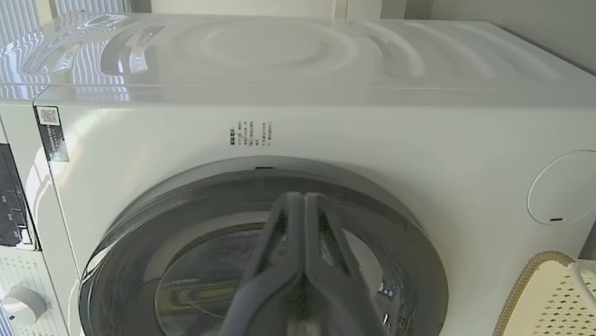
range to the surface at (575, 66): 617mm
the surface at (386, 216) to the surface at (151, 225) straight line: 251mm
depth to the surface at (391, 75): 523mm
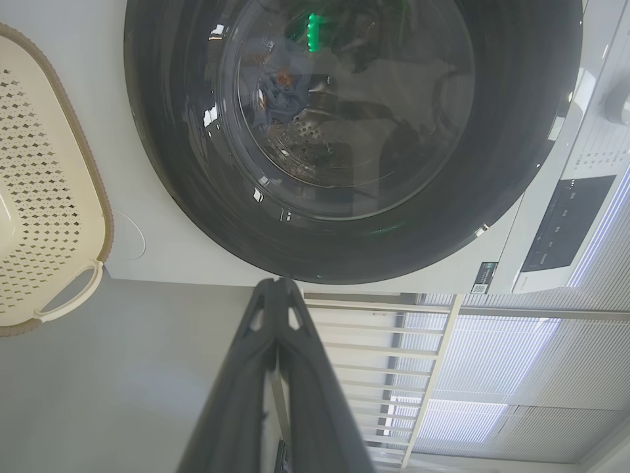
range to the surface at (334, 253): 459mm
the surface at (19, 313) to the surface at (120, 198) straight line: 200mm
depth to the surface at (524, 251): 470mm
